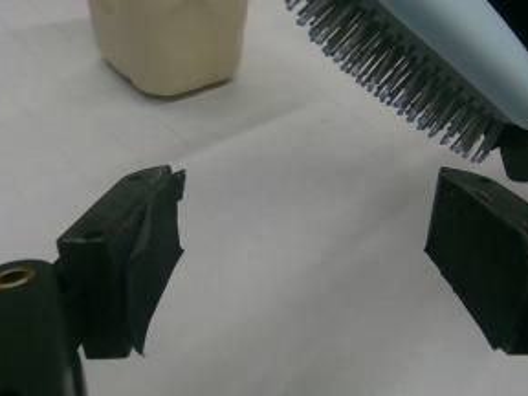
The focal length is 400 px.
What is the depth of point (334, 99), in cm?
30.3
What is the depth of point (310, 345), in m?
0.17
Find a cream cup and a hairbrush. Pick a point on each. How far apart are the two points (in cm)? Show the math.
Cream cup: at (169, 41), depth ≈ 22.7 cm
Hairbrush: at (448, 63), depth ≈ 13.1 cm
Gap in the image plane ≈ 13.0 cm
Depth gap = 22.7 - 13.1 = 9.6 cm
Straight-line distance = √(gap in the image plane² + depth gap²) = √(13.0² + 9.6²) = 16.2 cm
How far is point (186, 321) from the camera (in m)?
0.17
